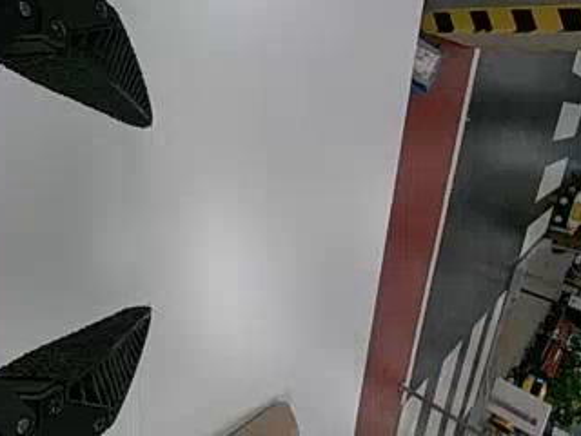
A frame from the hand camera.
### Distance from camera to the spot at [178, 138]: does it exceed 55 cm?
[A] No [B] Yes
A

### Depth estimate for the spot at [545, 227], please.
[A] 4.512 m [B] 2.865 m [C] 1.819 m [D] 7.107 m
D

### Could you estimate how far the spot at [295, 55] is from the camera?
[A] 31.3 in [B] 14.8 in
B

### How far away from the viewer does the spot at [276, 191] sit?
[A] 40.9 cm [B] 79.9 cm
A

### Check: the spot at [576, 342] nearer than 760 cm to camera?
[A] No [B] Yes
A

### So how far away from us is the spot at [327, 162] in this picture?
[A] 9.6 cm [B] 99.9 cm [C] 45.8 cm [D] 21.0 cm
C

